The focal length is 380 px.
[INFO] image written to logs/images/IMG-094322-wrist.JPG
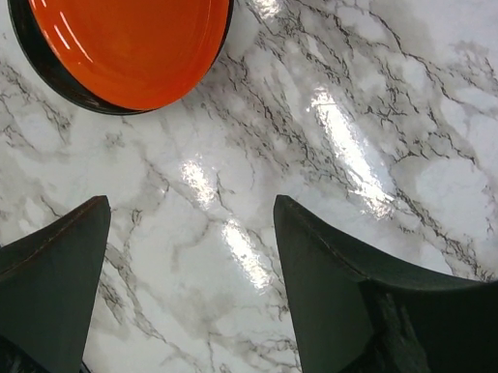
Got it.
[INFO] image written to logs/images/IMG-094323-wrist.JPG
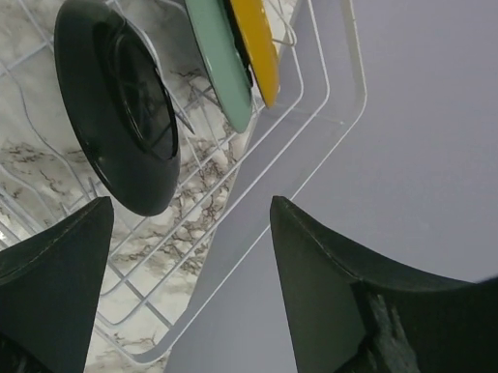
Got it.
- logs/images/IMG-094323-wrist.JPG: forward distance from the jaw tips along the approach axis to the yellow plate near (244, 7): 5.6 in
